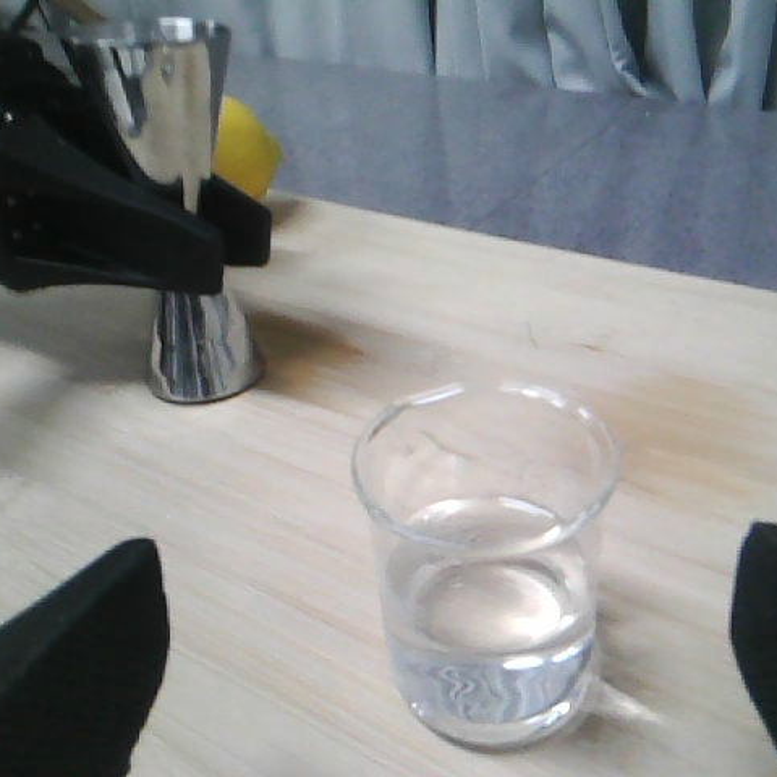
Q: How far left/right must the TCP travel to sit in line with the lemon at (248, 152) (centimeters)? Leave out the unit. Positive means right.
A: -9.4
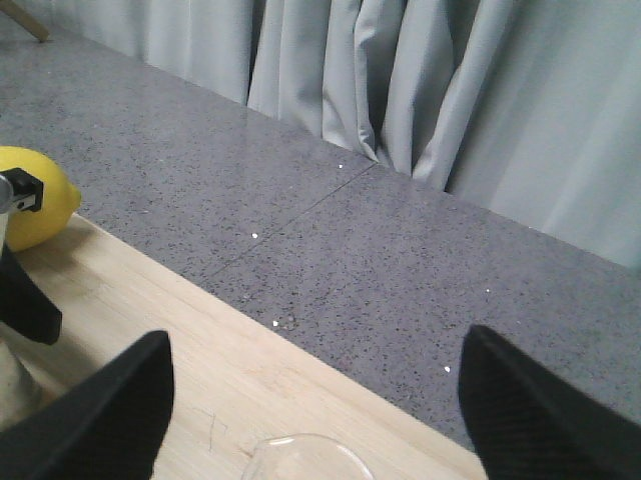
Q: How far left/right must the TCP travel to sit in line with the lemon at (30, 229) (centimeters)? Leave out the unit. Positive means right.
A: -17.5
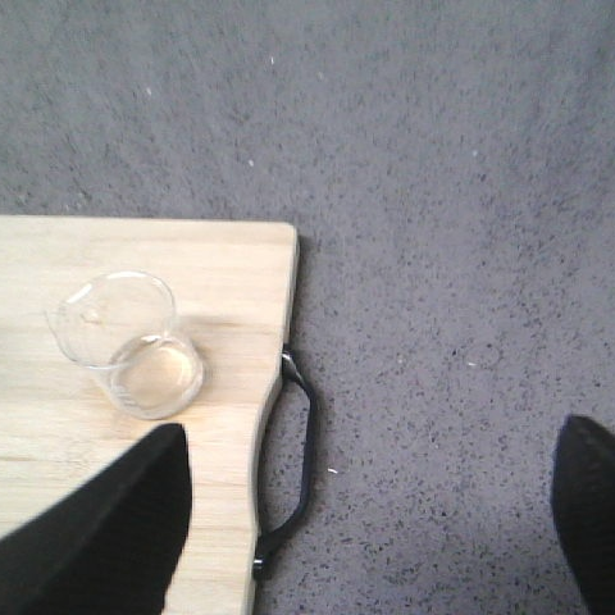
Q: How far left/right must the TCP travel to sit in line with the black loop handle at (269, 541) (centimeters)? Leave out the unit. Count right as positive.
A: -4.8
